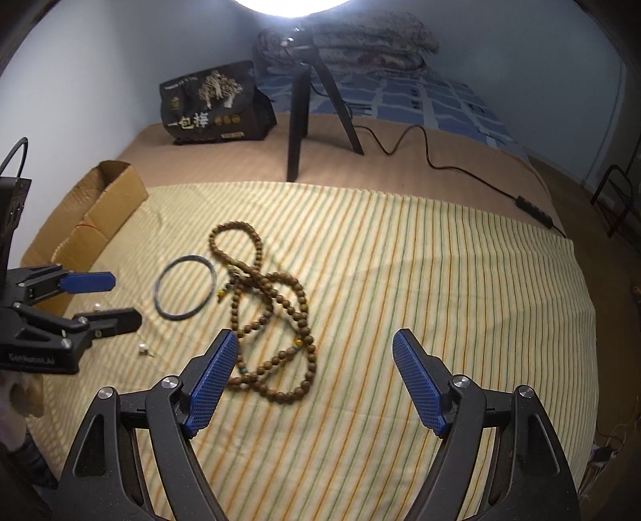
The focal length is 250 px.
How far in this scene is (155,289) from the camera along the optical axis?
0.687 feet

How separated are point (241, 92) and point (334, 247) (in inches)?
12.32

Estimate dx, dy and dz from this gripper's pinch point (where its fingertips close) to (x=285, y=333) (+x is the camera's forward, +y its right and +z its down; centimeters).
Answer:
(4.9, -2.3, 1.4)

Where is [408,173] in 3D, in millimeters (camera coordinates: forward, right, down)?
(297, 124, -123)

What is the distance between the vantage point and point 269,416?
14.4 cm

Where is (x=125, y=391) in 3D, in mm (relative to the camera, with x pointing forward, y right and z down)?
(149, -169, 111)

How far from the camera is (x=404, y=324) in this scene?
17.6 cm

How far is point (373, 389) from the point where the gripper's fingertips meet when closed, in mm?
65

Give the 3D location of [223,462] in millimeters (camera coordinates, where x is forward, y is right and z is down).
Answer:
(123, -65, 137)

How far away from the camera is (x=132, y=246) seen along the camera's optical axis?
0.25 meters

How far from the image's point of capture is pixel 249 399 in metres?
0.15

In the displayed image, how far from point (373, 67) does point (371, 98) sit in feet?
1.29

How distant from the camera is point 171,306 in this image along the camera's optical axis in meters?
0.20

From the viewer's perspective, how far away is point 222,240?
0.791ft

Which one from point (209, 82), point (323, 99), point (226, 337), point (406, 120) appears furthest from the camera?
point (323, 99)

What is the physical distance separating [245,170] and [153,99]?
54.3 cm

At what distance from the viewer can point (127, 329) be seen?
12.5 cm

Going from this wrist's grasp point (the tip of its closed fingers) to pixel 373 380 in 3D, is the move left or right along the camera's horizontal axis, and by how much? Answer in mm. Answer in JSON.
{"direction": "right", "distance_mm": 39}

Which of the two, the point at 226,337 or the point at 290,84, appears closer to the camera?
the point at 226,337

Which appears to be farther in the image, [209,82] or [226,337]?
[209,82]

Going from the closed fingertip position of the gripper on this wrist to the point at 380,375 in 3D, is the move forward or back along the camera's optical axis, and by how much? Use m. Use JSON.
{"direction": "forward", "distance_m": 0.027}

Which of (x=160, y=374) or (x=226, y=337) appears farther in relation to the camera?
(x=160, y=374)

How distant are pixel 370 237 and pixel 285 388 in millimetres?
153

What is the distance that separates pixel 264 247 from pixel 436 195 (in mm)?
213

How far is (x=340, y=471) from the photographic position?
0.12 m

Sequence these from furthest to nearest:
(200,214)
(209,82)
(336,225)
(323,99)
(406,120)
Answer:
(323,99) > (406,120) > (209,82) > (200,214) > (336,225)

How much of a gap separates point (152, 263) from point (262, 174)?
0.18 metres
